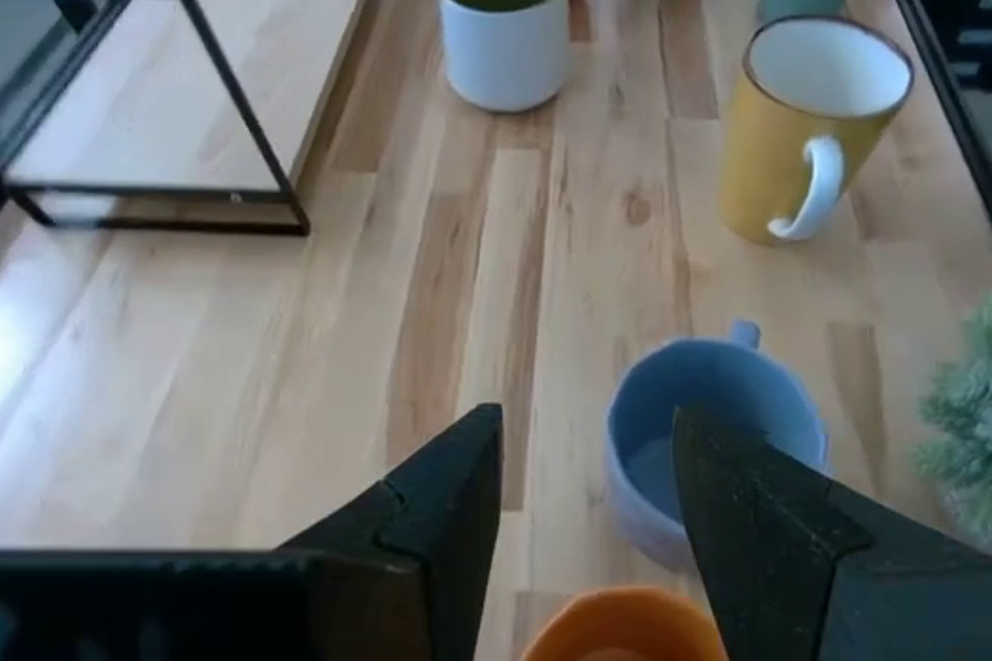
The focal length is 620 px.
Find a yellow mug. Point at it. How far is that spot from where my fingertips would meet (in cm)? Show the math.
Where the fingertips would meet: at (597, 433), depth ≈ 11.0 cm
Yellow mug: at (828, 74), depth ≈ 37.8 cm
Ahead = object depth - fingertip depth = 37.8 - 11.0 = 26.8 cm
Right of the fingertips ≈ 16.9 cm
Down from the fingertips ≈ -17.6 cm
Distance = √(ahead² + right² + down²) = √(26.8² + 16.9² + (-17.6)²) = 36.2 cm
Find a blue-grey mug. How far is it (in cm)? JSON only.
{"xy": [715, 376], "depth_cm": 28.3}
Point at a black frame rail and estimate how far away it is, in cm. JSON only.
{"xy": [68, 187], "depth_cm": 40.6}
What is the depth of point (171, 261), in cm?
42.4
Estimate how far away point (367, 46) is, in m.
0.554
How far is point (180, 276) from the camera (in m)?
0.417
